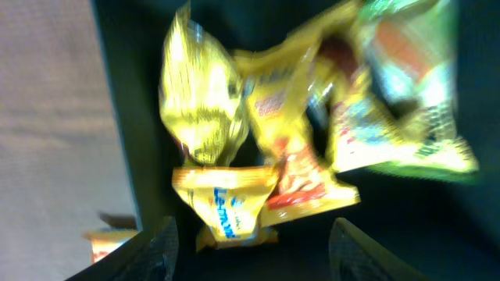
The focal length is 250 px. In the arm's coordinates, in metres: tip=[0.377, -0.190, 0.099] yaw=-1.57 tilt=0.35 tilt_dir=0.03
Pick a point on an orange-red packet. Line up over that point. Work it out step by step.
Orange-red packet: at (295, 176)
Where the gripper would land: (251, 182)
Error right in the image: about 0.027 m
Error up in the image: about 0.006 m
Image right, in the arm's axes = (cos(yaw), sin(yaw)) = (cos(-1.57), sin(-1.57)) = (0.001, -1.000)
Image up, in the arm's axes = (-sin(yaw), cos(yaw)) = (1.000, 0.001)
Move = error right * image right + error up * image up = 0.027 * (0.001, -1.000) + 0.006 * (1.000, 0.001) = (0.006, -0.027) m
Goal = tip + move = (0.377, -0.190) + (0.006, -0.027) = (0.383, -0.217) m
Length of the move = sqrt(0.006^2 + (-0.027)^2) = 0.028 m
Lined up before moving (within 0.02 m)? 0.028 >= 0.02, so no
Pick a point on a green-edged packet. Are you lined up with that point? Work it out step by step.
Green-edged packet: at (402, 101)
Where the gripper would land: (251, 182)
Error right in the image: about 0.102 m
Error up in the image: about 0.053 m
Image right, in the arm's axes = (cos(yaw), sin(yaw)) = (cos(-1.57), sin(-1.57)) = (0.001, -1.000)
Image up, in the arm's axes = (-sin(yaw), cos(yaw)) = (1.000, 0.001)
Move = error right * image right + error up * image up = 0.102 * (0.001, -1.000) + 0.053 * (1.000, 0.001) = (0.053, -0.102) m
Goal = tip + move = (0.377, -0.190) + (0.053, -0.102) = (0.430, -0.292) m
Length of the move = sqrt(0.053^2 + (-0.102)^2) = 0.115 m
Lined up (within 0.02 m)? 0.115 >= 0.02, so no
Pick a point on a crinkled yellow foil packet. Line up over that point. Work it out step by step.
Crinkled yellow foil packet: at (201, 101)
Where the gripper would land: (251, 182)
Error right in the image: about -0.034 m
Error up in the image: about 0.051 m
Image right, in the arm's axes = (cos(yaw), sin(yaw)) = (cos(-1.57), sin(-1.57)) = (0.001, -1.000)
Image up, in the arm's axes = (-sin(yaw), cos(yaw)) = (1.000, 0.001)
Move = error right * image right + error up * image up = -0.034 * (0.001, -1.000) + 0.051 * (1.000, 0.001) = (0.051, 0.034) m
Goal = tip + move = (0.377, -0.190) + (0.051, 0.034) = (0.428, -0.156) m
Length of the move = sqrt(0.051^2 + 0.034^2) = 0.061 m
Lined up before moving (within 0.02 m)? 0.061 >= 0.02, so no
